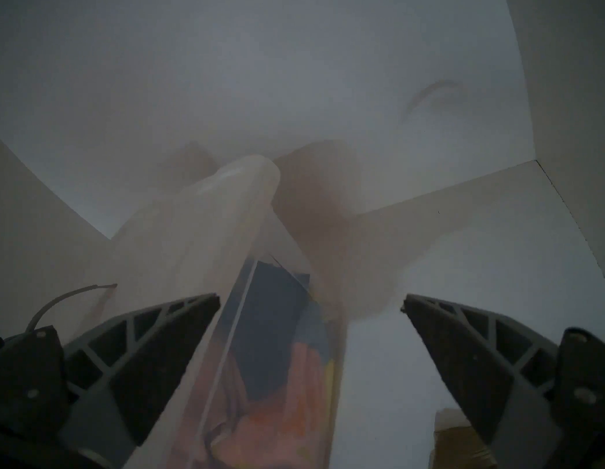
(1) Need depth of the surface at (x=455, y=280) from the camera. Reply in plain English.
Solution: The surface at (x=455, y=280) has a depth from the camera of 0.338 meters.
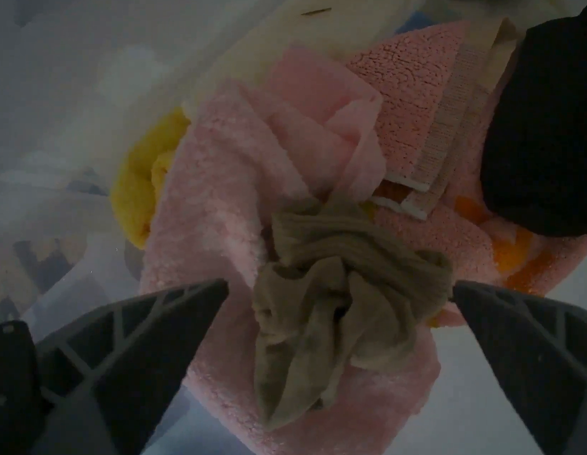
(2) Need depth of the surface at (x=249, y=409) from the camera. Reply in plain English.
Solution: The surface at (x=249, y=409) has a depth from the camera of 0.165 meters.
